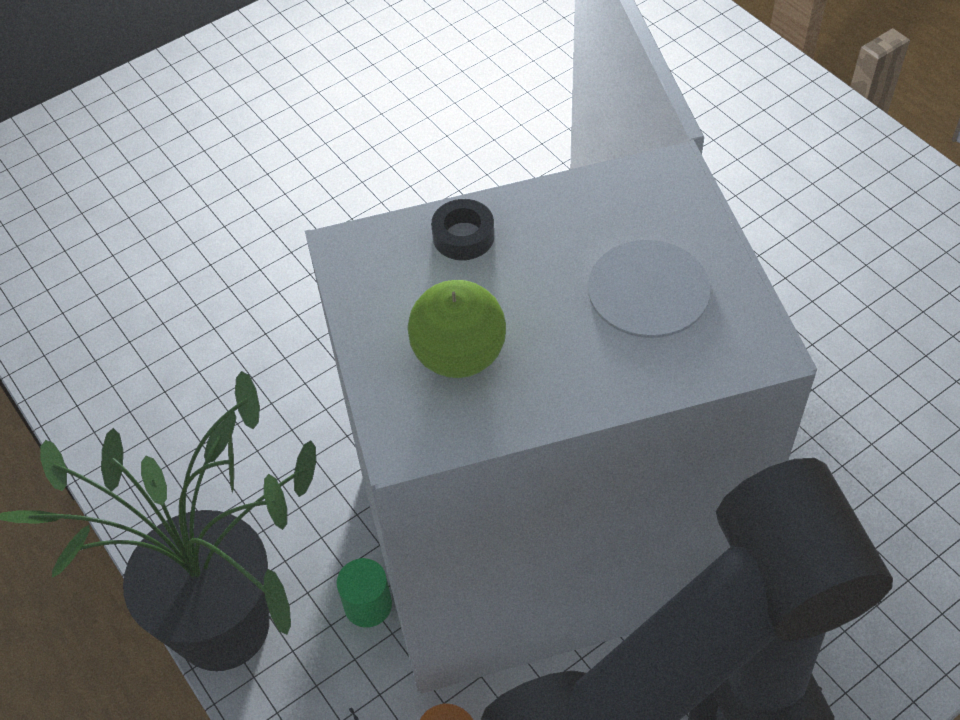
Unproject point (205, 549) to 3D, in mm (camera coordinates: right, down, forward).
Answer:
(-277, 191, 1248)

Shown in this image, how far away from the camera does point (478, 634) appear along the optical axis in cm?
120.4

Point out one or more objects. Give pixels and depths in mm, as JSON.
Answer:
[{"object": "coaster", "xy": [649, 288], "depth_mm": 1029}]

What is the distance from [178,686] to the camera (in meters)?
2.26

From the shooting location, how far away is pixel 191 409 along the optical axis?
1.50 metres

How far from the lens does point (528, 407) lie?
970 millimetres

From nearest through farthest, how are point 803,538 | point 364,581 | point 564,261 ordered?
point 803,538
point 564,261
point 364,581

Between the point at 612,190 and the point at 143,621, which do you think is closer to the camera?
the point at 612,190

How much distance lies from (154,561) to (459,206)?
1.598 feet

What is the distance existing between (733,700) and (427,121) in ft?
3.18

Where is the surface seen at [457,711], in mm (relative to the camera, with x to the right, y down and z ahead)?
(-22, 347, 1221)

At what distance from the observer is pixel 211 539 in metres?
1.25

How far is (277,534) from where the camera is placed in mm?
1400

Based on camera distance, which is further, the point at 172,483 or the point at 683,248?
the point at 172,483

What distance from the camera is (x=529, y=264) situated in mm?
1054

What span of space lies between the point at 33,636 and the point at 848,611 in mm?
1846

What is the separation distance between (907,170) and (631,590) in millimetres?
796

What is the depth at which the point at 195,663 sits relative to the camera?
1287mm
